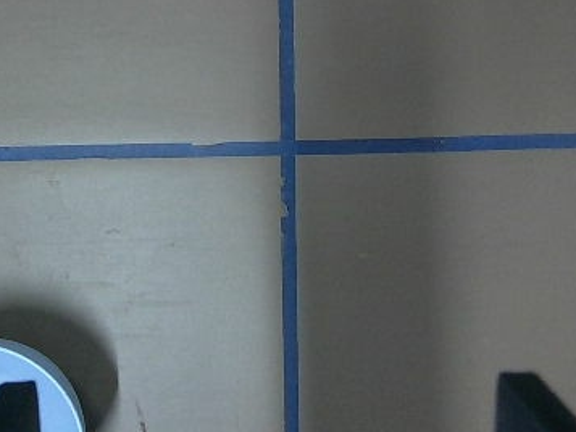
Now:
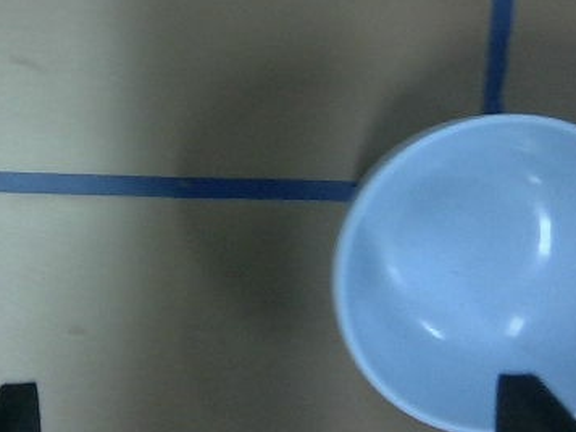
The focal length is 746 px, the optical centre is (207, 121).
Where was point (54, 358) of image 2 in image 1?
[189, 307]
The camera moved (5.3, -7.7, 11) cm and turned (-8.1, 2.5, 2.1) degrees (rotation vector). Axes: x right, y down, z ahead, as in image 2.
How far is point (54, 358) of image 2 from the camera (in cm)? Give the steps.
In image 1: (189, 307)
Lens distortion: small
Corrected for the turn = (189, 307) rotated by (8.1, -2.5, -2.1) degrees = (162, 199)
Shift in y = 199 - 358 = -159 px
Pixels from centre = 199 - 121 = 78 px
Depth = (focal length · move down - pixels from centre · move ahead) / shift = (746 · (-7.7) - 78 · 11) / (-159) = (-5744.2 - 858) / (-159) = -6602.2 / (-159) = 41.5 cm
